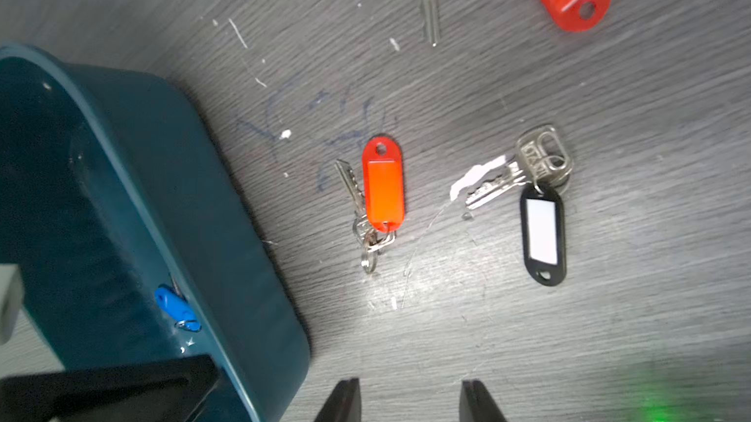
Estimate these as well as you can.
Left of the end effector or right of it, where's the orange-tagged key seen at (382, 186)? left
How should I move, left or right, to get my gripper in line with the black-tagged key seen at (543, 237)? right
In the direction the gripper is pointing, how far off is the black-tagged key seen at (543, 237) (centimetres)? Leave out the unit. 7.4
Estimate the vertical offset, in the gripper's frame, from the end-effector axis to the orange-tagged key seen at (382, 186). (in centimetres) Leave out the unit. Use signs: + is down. -1.6
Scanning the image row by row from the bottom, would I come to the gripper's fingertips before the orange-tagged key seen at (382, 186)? yes
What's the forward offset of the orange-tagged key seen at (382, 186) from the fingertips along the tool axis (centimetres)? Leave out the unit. 10.3
